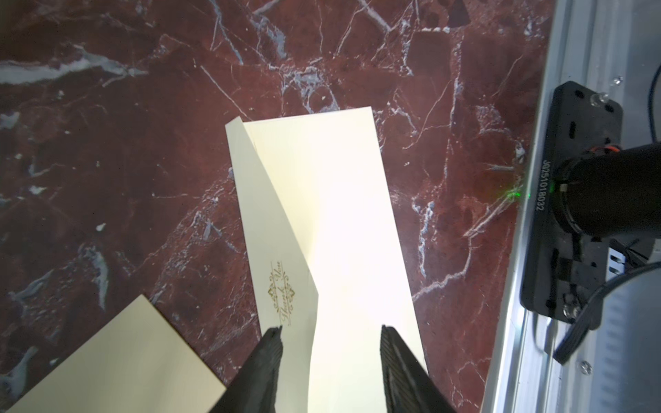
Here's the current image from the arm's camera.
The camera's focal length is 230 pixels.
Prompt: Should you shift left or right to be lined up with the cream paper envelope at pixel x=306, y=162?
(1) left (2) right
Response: 1

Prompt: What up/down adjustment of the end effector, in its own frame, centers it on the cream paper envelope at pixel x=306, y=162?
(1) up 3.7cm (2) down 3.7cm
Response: 1

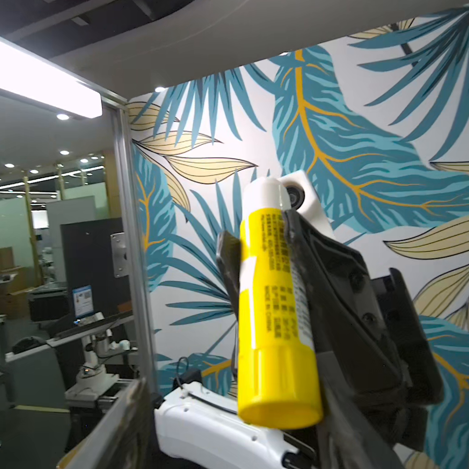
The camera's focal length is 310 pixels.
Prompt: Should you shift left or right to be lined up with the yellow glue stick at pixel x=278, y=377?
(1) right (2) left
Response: 1

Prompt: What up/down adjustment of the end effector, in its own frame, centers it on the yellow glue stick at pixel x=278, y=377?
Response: Up 1.6cm.

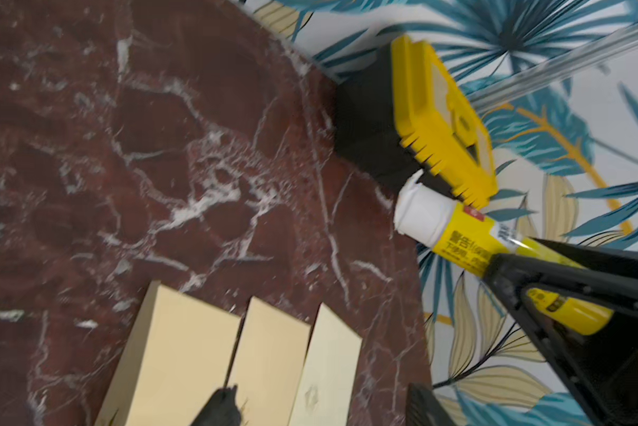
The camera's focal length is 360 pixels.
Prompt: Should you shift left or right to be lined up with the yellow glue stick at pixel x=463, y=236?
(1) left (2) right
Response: 2

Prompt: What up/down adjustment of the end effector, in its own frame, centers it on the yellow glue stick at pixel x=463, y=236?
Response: Up 0.4cm.

